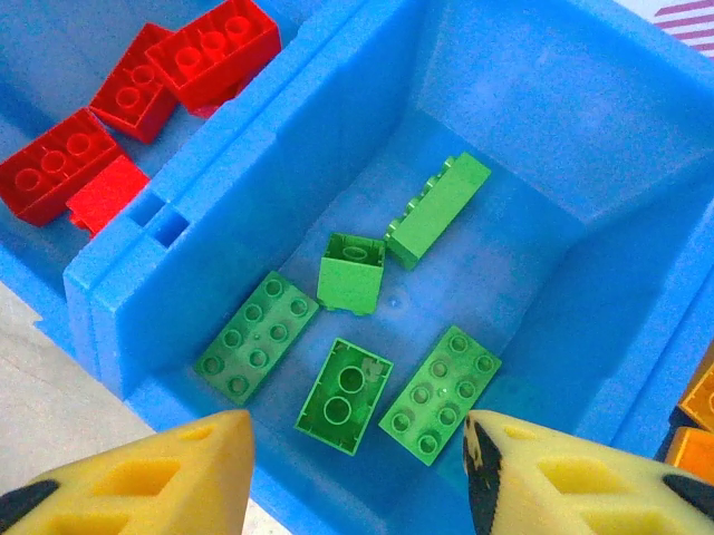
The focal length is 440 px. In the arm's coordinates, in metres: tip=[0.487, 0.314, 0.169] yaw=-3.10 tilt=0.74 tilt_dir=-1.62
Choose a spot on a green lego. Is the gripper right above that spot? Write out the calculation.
Green lego: pixel (430, 212)
Spot straight below the gripper: (337, 411)
Error right in the image ≈ 0.046 m
Error up in the image ≈ 0.098 m
Image right, in the arm's axes = (cos(yaw), sin(yaw)) = (cos(-3.10), sin(-3.10)) = (-0.999, -0.042)
Image up, in the arm's axes = (-sin(yaw), cos(yaw)) = (0.042, -0.999)
Move = error right · image right + error up · image up = 0.046 · (-0.999, -0.042) + 0.098 · (0.042, -0.999) = (-0.042, -0.100) m
Goal = tip + move = (0.487, 0.314) + (-0.042, -0.100) = (0.445, 0.214) m
Distance to move = √((-0.042)² + (-0.100)²) = 0.108 m
Lined up (within 0.02 m)? 0.108 ≥ 0.02, so no
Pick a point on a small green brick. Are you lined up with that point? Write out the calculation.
Small green brick: pixel (269, 322)
Spot straight below the gripper: (337, 411)
Error right in the image ≈ -0.035 m
Error up in the image ≈ 0.044 m
Image right, in the arm's axes = (cos(yaw), sin(yaw)) = (cos(-3.10), sin(-3.10)) = (-0.999, -0.042)
Image up, in the arm's axes = (-sin(yaw), cos(yaw)) = (0.042, -0.999)
Move = error right · image right + error up · image up = -0.035 · (-0.999, -0.042) + 0.044 · (0.042, -0.999) = (0.037, -0.042) m
Goal = tip + move = (0.487, 0.314) + (0.037, -0.042) = (0.524, 0.272) m
Distance to move = √(0.037² + (-0.042)²) = 0.056 m
Lined up (within 0.02 m)? 0.056 ≥ 0.02, so no
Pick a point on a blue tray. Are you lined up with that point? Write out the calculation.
Blue tray: pixel (573, 266)
Spot straight below the gripper: (337, 411)
Error right in the image ≈ 0.122 m
Error up in the image ≈ 0.071 m
Image right, in the arm's axes = (cos(yaw), sin(yaw)) = (cos(-3.10), sin(-3.10)) = (-0.999, -0.042)
Image up, in the arm's axes = (-sin(yaw), cos(yaw)) = (0.042, -0.999)
Move = error right · image right + error up · image up = 0.122 · (-0.999, -0.042) + 0.071 · (0.042, -0.999) = (-0.119, -0.076) m
Goal = tip + move = (0.487, 0.314) + (-0.119, -0.076) = (0.368, 0.238) m
Distance to move = √((-0.119)² + (-0.076)²) = 0.141 m
Lined up (within 0.02 m)? 0.141 ≥ 0.02, so no
